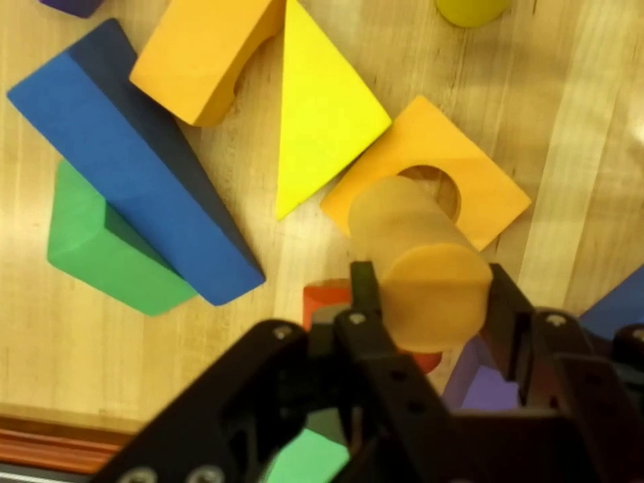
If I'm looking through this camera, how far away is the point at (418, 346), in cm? 15.5 cm
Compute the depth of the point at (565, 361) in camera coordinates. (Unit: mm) 100 mm
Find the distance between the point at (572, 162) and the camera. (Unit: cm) 25.0 cm
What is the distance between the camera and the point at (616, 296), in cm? 25.4 cm
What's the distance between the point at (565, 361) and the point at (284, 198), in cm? 16.1 cm
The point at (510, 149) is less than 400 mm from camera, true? yes
